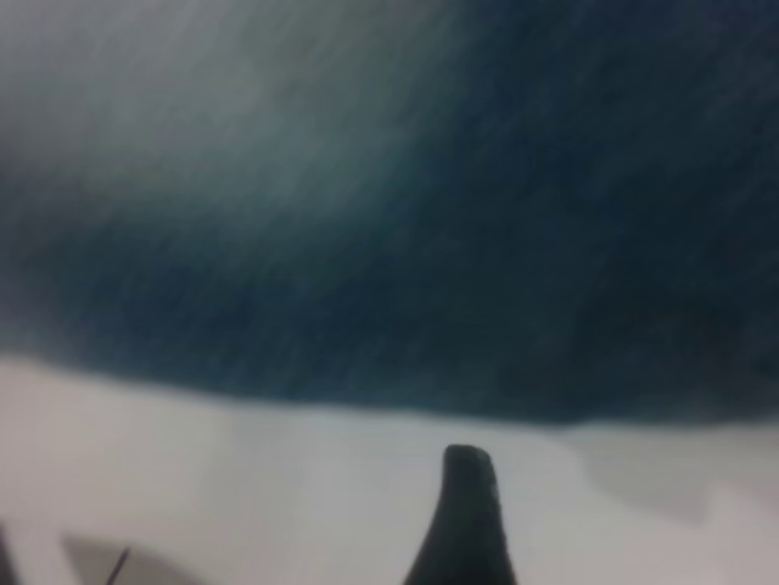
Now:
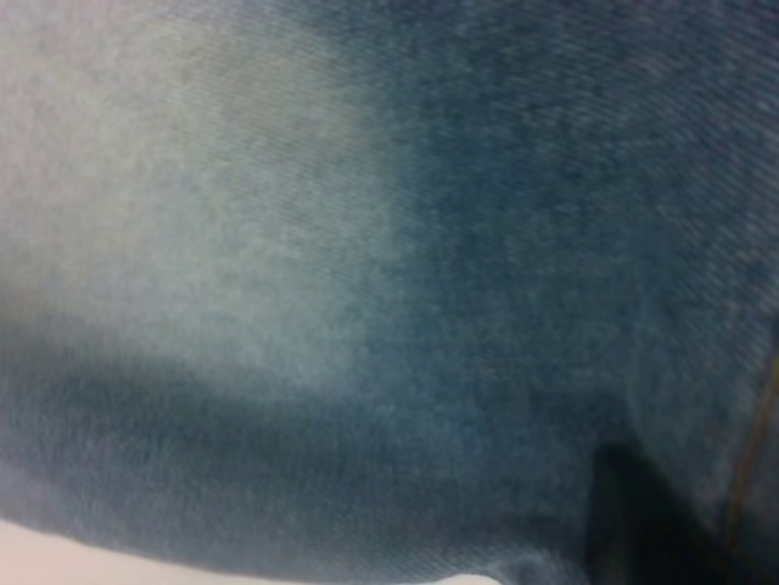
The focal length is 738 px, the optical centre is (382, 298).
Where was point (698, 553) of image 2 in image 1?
on the gripper
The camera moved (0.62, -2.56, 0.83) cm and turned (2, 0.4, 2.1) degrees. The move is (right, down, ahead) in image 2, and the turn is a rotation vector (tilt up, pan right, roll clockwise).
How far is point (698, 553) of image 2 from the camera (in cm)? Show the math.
Match in image 1: it moves with the camera, so can't triangulate
Depth ~ 9.0 cm
